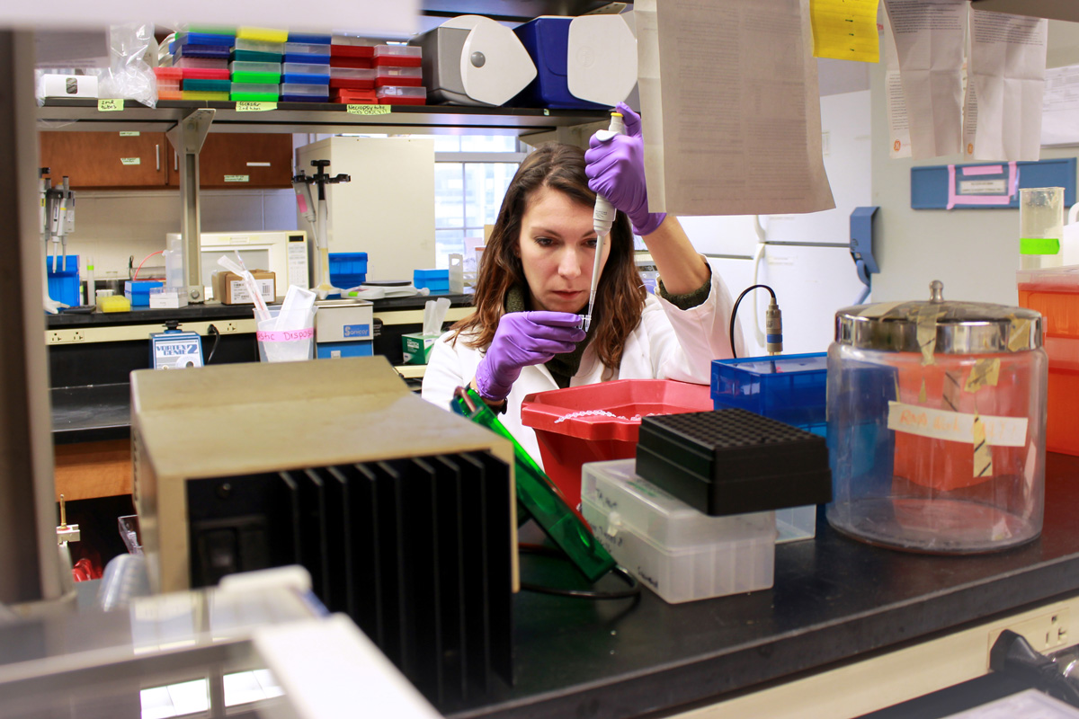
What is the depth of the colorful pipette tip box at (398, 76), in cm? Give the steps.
Edges: (376, 76), (421, 76)
True size ≈ 17.4 cm
Size in the image = 421 − 376 = 45 px
Focal length ≈ 850 px
Distance = focal length × true size / size in the image = 850 × 17.4 / 45 = 328.7 cm
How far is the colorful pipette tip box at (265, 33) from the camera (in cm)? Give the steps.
Edges: (236, 32), (288, 37)
True size ≈ 18.1 cm
Size in the image = √((288 − 236)² + (37 − 32)²) = 52 px
Distance = focal length × true size / size in the image = 850 × 18.1 / 52 = 295.9 cm
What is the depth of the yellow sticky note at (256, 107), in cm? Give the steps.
Edges: (235, 106), (277, 106)
True size ≈ 14.8 cm
Size in the image = 277 − 235 = 42 px
Distance = focal length × true size / size in the image = 850 × 14.8 / 42 = 299.5 cm
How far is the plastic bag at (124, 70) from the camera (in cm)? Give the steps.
Edges: (147, 22), (147, 106)
True size ≈ 28.1 cm
Size in the image = 106 − 22 = 84 px
Distance = focal length × true size / size in the image = 850 × 28.1 / 84 = 284.3 cm
